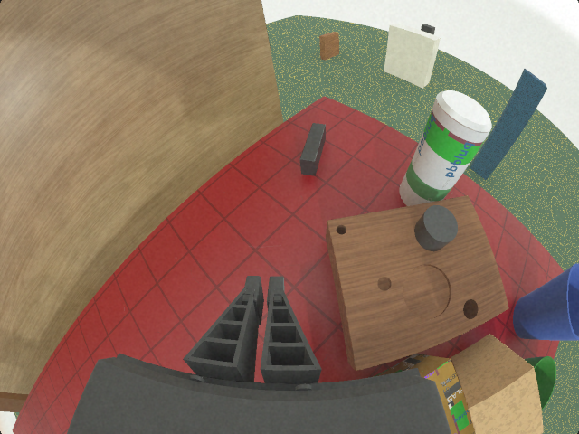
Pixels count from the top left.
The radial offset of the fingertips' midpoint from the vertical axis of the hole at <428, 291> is 0.119m.
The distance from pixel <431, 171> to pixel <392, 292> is 0.112m.
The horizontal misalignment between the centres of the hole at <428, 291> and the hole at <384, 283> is 0.040m.
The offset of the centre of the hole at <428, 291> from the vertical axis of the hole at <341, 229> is 0.093m.
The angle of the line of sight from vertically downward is 29 degrees.
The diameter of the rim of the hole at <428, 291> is 0.047m.
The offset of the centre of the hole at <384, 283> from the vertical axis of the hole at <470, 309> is 0.088m.
